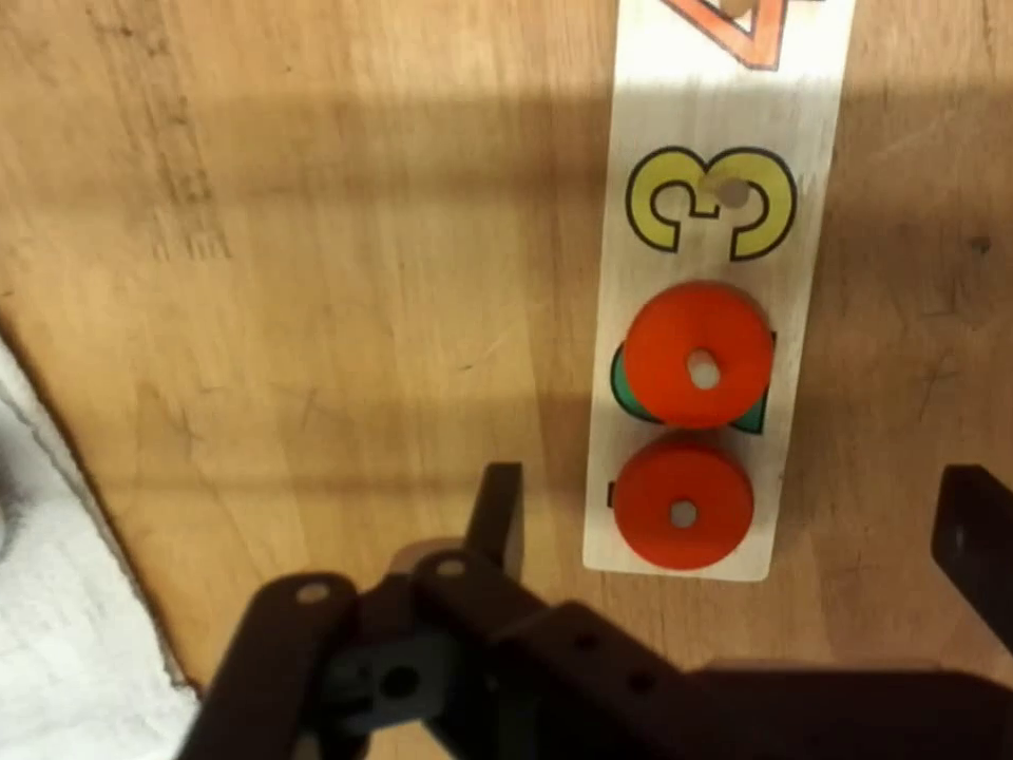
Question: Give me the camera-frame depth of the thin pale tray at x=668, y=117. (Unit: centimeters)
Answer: Roughly 19.4 cm.

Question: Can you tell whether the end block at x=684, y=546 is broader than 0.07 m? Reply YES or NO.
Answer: NO

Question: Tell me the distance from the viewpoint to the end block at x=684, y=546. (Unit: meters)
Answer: It's about 0.206 m away.

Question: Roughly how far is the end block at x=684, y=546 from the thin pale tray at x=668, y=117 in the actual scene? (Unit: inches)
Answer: roughly 4.4 in

